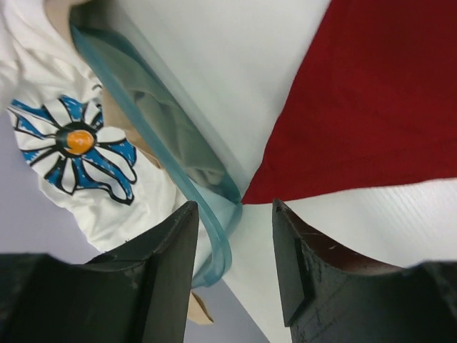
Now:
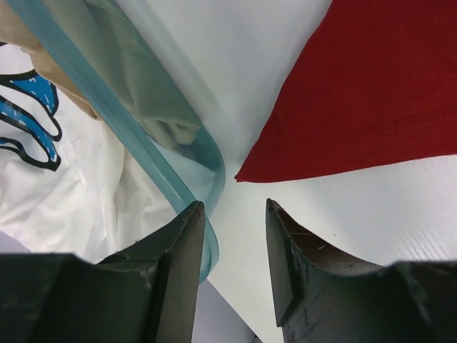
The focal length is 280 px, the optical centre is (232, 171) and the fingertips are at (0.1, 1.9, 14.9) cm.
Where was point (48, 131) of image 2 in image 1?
[128, 177]
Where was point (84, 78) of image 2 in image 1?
[155, 144]
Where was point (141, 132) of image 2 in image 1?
[186, 176]
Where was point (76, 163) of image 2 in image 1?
[145, 199]
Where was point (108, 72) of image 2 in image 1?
[168, 141]
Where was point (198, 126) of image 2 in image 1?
[222, 172]
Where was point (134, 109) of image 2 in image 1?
[182, 162]
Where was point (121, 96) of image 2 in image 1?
[174, 154]
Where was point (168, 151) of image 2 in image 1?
[203, 189]
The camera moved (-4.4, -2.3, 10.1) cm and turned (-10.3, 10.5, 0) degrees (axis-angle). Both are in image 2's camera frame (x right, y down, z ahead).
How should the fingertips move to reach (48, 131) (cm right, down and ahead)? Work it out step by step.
Match in image 1: (128, 177)
Lens distortion: small, but the point shifts too little to triangulate reliably
Depth ≈ 28.6 cm
Right of the camera ≈ -19.0 cm
Down from the camera ≈ -4.2 cm
From the fingertips = (right, down, depth) - fingertips = (-19.0, -4.2, 28.6) - (0.1, 1.9, 14.9) = (-19.1, -6.1, 13.7) cm
Would closing now pinch that exact spot? no
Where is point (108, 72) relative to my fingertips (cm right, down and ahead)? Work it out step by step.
Match in image 1: (168, 141)
Lens distortion: small
Without the rotation = (168, 141) rotated by (10.3, -10.5, 0) degrees = (107, 85)
Parallax in y = 85 - 72 = 13 px
Pixels from centre = 85 - 171 = -86 px
Depth = (focal length * move down - pixels from centre * move ahead) / parallax = (280 * (-2.3) - (-86) * 10.1) / 13 = (-644 - (-868.6)) / 13 = 224.6 / 13 = 17.3 cm
Right of the camera = (x - centre x) * depth / focal length = (108 - 232) * 17.3 / 280 = -7.7 cm
Down from the camera = (y - centre y) * depth / focal length = (72 - 171) * 17.3 / 280 = -6.1 cm
From the fingertips = (right, down, depth) - fingertips = (-7.7, -6.1, 17.3) - (0.1, 1.9, 14.9) = (-7.8, -8.0, 2.4) cm
Would closing now pinch that exact spot? no
